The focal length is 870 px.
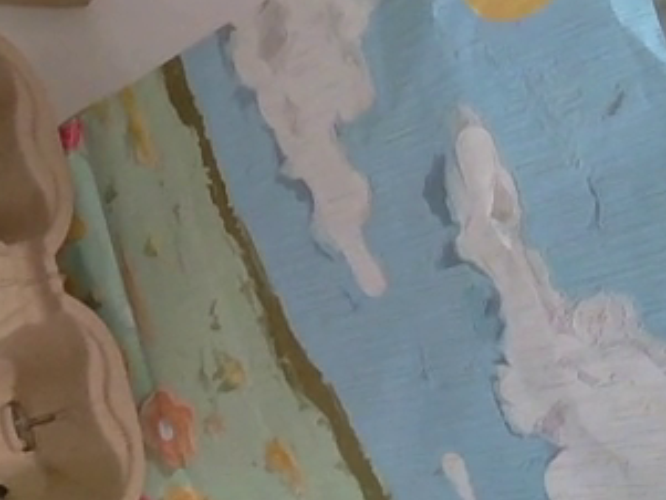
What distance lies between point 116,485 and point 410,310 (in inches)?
5.73

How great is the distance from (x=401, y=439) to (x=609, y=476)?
0.062 meters

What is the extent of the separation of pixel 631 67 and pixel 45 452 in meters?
0.255

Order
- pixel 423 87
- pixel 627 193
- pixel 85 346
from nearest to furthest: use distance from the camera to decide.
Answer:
pixel 627 193 < pixel 423 87 < pixel 85 346

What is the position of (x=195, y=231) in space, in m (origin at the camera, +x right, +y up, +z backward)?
(-0.049, 0.007, -0.310)

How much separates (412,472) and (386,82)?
121 mm

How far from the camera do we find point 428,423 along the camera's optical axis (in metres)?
0.273

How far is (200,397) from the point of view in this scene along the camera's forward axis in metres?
0.318

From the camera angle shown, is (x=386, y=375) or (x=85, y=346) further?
(x=85, y=346)

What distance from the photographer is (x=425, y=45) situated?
0.835ft

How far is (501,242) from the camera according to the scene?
0.251 meters

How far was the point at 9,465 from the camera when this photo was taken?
335mm

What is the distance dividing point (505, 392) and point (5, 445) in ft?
0.662

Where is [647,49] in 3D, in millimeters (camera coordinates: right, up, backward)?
(75, 48, -231)

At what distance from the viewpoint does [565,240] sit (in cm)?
24.3

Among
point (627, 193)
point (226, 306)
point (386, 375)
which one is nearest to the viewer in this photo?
point (627, 193)

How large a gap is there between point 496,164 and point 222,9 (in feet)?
1.081

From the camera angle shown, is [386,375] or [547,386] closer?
[547,386]

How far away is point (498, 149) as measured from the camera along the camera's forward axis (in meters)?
0.248

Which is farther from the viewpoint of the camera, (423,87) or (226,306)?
(226,306)

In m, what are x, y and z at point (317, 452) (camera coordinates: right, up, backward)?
(-0.005, -0.070, -0.298)

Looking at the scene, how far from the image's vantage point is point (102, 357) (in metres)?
0.334

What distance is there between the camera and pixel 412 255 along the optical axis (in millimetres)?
264
